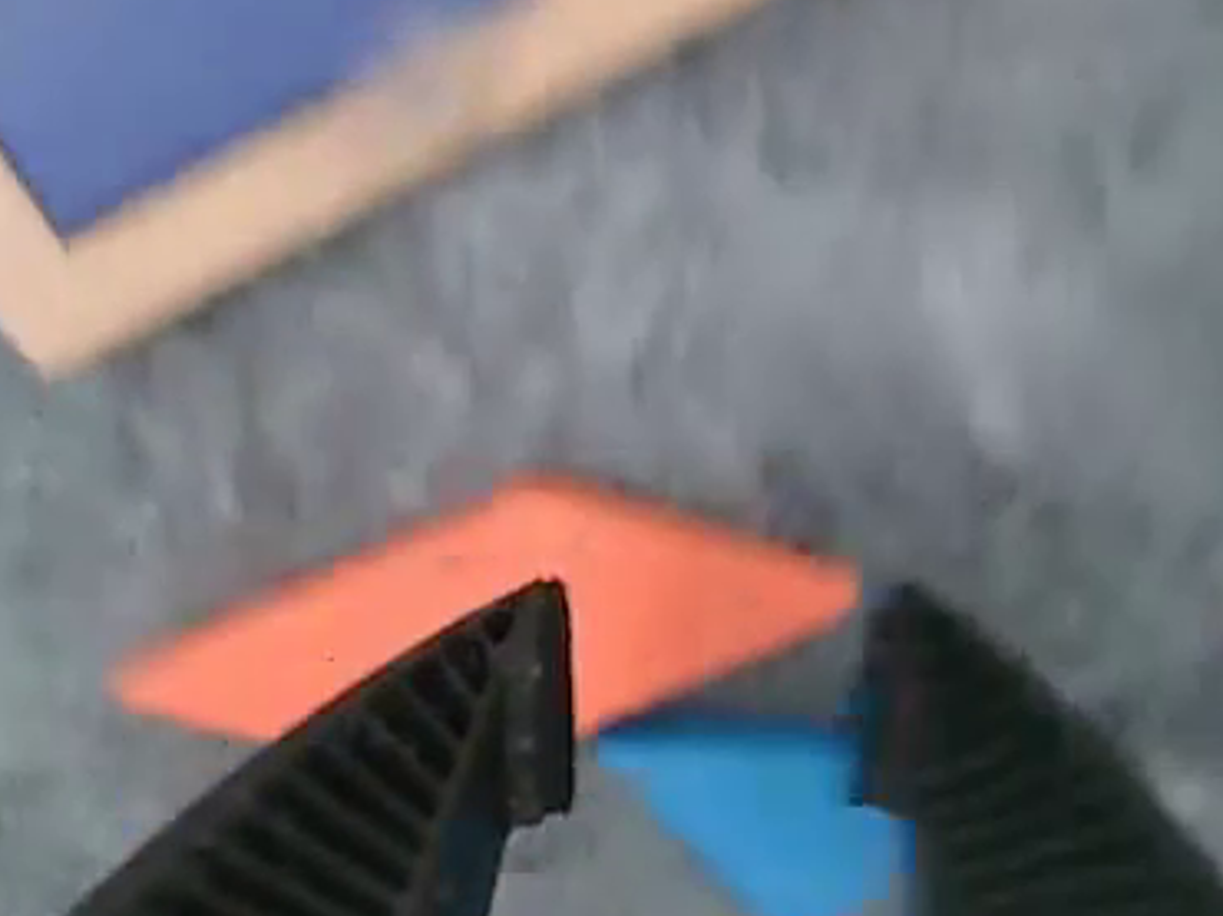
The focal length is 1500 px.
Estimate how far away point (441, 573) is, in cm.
15.2
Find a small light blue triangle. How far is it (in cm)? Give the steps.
Location: (768, 818)
Edge pixels: (701, 859), (839, 721)
Size in the image = sqrt((839 - 701)^2 + (859 - 721)^2) = 195 px
Real size: about 2.2 cm
Distance from the camera = focal length * real size / size in the image = 1500 * 2.2 / 195 = 16.9 cm
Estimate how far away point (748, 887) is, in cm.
17.2
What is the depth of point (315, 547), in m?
0.16
